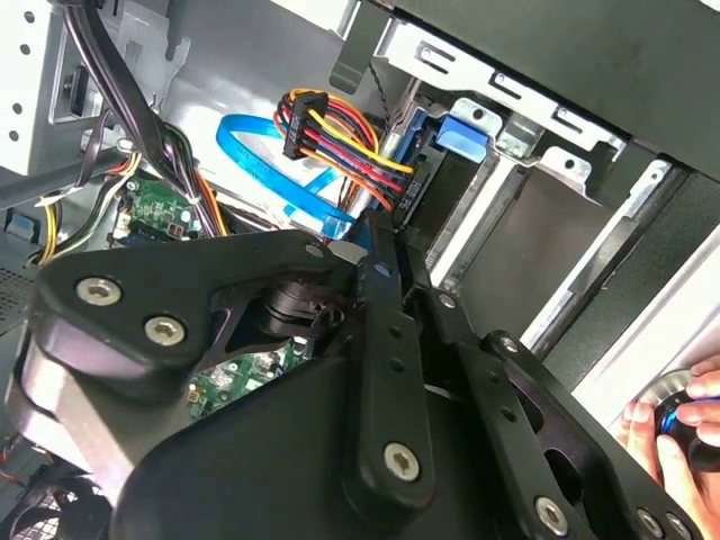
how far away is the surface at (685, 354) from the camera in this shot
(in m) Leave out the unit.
0.359
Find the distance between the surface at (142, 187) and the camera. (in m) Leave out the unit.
0.313
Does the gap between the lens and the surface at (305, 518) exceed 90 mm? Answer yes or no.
No
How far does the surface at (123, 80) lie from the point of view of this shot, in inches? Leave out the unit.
7.1
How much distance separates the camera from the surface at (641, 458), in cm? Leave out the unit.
35.0
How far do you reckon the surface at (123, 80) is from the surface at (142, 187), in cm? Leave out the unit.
14.4
